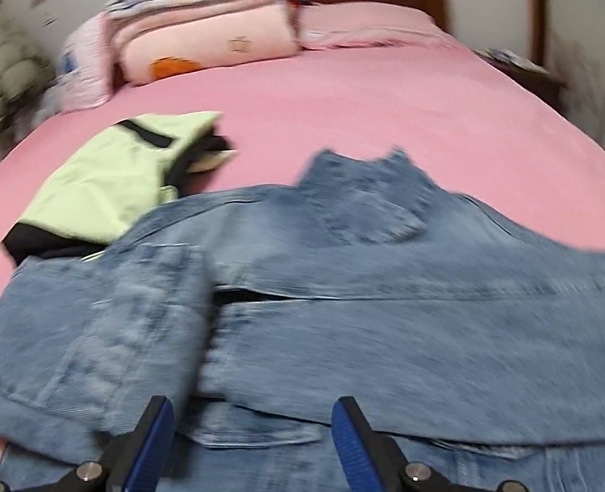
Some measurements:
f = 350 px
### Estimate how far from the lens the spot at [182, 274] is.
24.8 cm

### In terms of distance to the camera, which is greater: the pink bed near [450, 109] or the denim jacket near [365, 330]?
the pink bed

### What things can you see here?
Denim garment, lime and black garment, bed, pillow, folded bedding, gripper fingers

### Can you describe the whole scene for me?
A blue denim garment with a collar is spread out on a pink bed, with one sleeve folded across it. A lime green and black garment lies folded behind it, and a pink pillow and folded bedding are at the far end. Two blue and black gripper fingers reach in from the bottom of the view.

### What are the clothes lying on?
They are lying on a bed with a pink cover.

